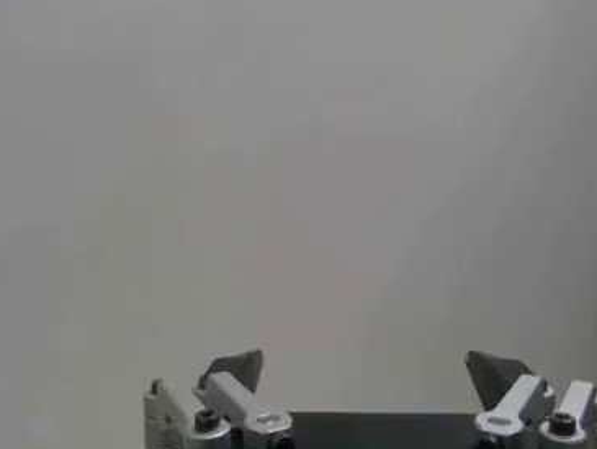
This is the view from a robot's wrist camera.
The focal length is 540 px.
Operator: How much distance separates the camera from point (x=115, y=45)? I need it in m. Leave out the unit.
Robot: 0.654
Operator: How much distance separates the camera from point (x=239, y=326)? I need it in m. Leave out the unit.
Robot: 0.569
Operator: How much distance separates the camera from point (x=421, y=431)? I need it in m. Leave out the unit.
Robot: 0.152
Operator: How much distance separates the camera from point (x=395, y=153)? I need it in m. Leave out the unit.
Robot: 0.626
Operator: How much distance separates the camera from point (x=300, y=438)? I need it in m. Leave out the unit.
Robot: 0.153
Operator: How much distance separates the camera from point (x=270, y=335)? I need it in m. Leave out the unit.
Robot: 0.568
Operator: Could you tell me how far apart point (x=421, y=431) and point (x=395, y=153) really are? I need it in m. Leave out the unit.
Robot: 0.502
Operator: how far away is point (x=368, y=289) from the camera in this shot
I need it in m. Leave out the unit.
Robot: 0.583
